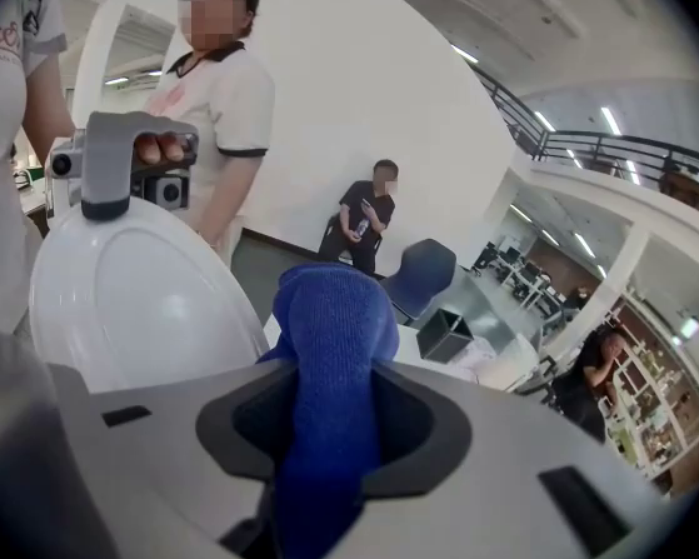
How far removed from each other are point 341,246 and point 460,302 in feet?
8.772

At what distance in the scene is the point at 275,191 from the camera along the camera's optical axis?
1.573 m

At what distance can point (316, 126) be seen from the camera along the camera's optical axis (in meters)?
1.282

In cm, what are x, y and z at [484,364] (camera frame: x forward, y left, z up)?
(49.3, -41.2, -26.2)

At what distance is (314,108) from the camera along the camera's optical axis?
118.9cm

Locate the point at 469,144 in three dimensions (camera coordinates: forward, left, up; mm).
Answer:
(1365, -1150, 1231)

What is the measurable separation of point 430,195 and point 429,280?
86.2 cm

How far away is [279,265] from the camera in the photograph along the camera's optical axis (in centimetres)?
182.9

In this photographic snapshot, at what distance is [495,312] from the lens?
3.413 metres

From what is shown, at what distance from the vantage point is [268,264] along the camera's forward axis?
1789 mm

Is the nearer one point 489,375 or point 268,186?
point 489,375

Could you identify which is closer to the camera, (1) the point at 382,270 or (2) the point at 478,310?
(1) the point at 382,270

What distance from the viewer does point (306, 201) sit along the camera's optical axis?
65.04 inches

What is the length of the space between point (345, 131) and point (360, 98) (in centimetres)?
32.0

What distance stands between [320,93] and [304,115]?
23.6cm

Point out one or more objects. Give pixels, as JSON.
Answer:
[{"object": "blue cloth", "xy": [334, 319]}, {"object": "white plate", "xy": [131, 300]}]

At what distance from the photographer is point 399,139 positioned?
1369 mm

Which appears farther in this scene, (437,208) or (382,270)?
(382,270)
